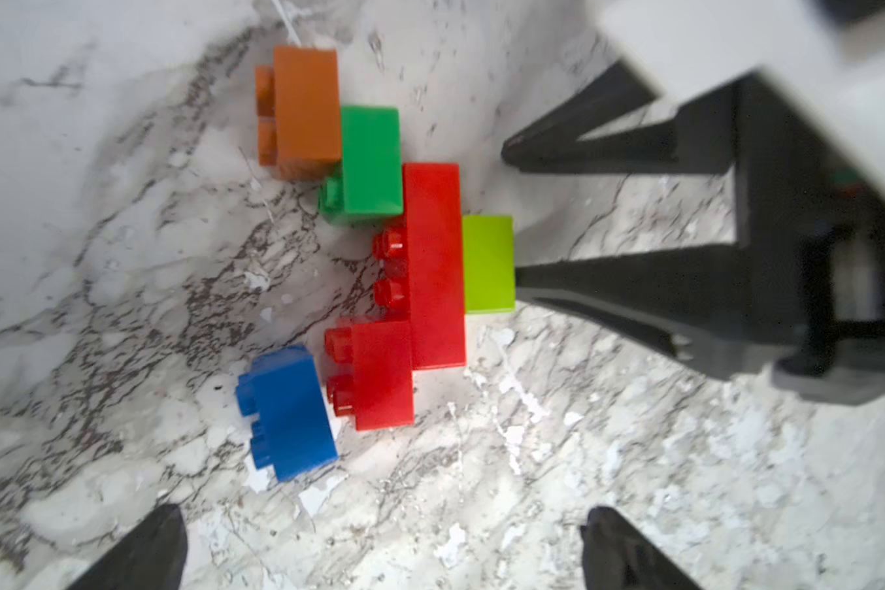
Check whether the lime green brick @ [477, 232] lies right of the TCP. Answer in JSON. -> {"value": true}
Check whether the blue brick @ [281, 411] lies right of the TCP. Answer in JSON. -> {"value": false}
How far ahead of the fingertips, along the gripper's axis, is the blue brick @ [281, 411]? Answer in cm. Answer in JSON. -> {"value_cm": 3.5}
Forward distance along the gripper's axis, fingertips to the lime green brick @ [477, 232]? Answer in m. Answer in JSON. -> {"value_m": 0.075}
